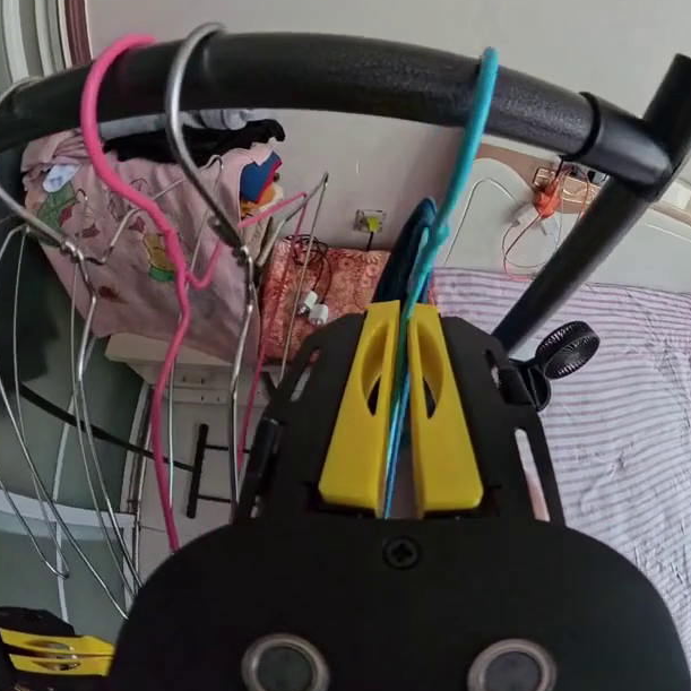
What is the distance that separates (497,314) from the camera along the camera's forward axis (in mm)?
989

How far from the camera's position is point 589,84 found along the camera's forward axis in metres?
0.49

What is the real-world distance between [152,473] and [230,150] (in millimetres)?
1325

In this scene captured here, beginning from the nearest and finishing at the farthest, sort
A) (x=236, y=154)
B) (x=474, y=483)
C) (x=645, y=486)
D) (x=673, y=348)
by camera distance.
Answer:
(x=474, y=483), (x=236, y=154), (x=645, y=486), (x=673, y=348)

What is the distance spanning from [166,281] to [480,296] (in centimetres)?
96.1

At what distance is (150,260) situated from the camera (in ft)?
2.15

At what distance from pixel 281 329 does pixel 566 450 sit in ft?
3.01

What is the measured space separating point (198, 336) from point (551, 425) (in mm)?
1077

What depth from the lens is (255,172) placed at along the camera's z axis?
57.9cm

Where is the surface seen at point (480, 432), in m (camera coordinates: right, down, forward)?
(0.031, 0.021, 0.069)

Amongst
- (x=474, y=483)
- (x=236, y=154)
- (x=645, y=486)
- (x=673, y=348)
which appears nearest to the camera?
(x=474, y=483)

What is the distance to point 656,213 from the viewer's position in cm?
76.2

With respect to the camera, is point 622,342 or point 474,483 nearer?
point 474,483

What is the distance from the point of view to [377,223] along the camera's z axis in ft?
3.43

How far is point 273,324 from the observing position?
0.89m

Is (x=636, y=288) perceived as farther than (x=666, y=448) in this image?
Yes

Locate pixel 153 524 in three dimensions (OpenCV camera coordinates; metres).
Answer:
(-0.831, 0.763, 1.117)

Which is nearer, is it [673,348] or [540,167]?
[540,167]

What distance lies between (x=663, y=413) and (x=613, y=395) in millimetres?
294

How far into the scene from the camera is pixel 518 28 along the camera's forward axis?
42.5 cm

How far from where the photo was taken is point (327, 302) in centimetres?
96.6

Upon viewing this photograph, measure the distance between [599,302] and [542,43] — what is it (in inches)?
41.89

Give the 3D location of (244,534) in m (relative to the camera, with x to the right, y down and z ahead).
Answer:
(-0.020, 0.035, 0.054)
